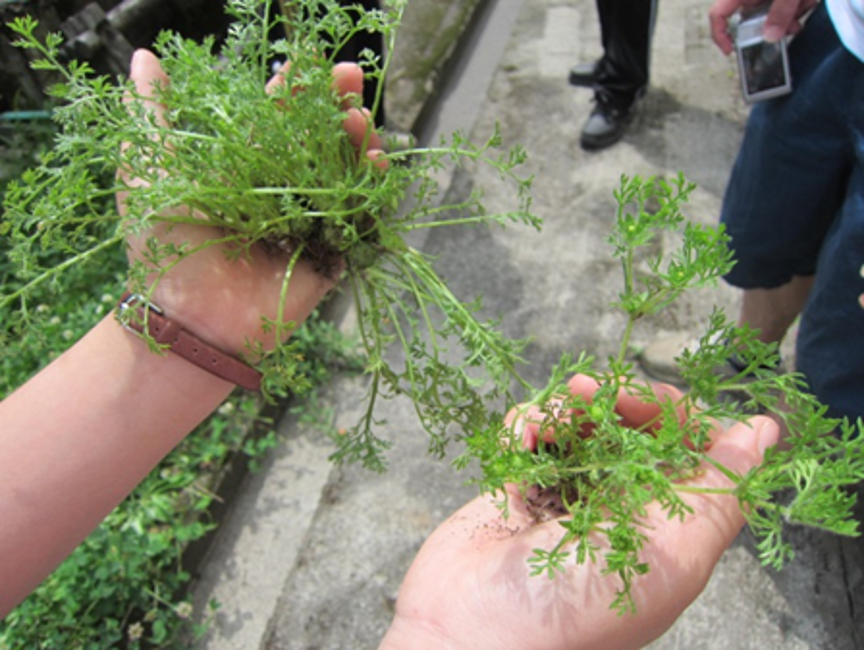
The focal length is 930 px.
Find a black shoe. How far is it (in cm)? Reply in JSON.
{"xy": [604, 126], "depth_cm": 231.1}
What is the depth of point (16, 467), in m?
1.024
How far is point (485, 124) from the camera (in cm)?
245.9
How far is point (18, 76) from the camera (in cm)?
197.8
